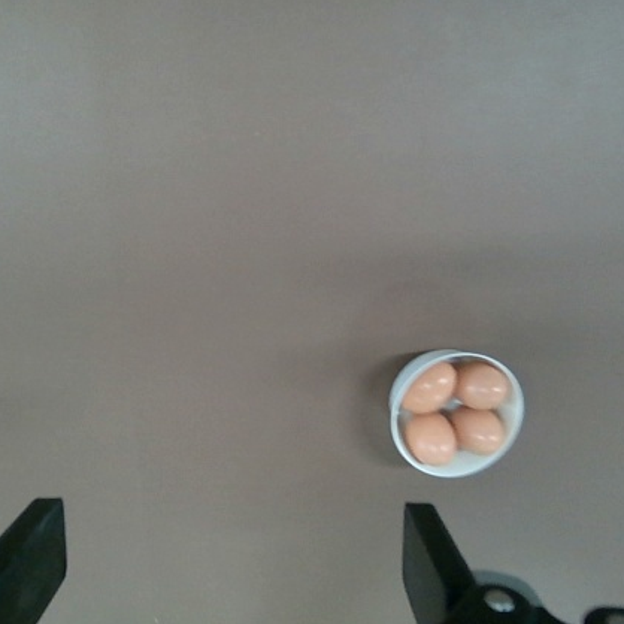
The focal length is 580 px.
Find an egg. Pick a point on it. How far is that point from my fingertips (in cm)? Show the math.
Where the fingertips would meet: pixel (238, 514), depth ≈ 16.4 cm
Egg: pixel (430, 436), depth ≈ 50.6 cm
Ahead = object depth - fingertip depth = 50.6 - 16.4 = 34.2 cm
Right of the fingertips ≈ 14.6 cm
Down from the fingertips ≈ 5.7 cm
Straight-line distance = sqrt(ahead^2 + right^2 + down^2) = sqrt(34.2^2 + 14.6^2 + 5.7^2) = 37.6 cm
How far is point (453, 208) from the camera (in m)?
0.51
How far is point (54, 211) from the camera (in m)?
0.47
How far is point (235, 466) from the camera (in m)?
0.55
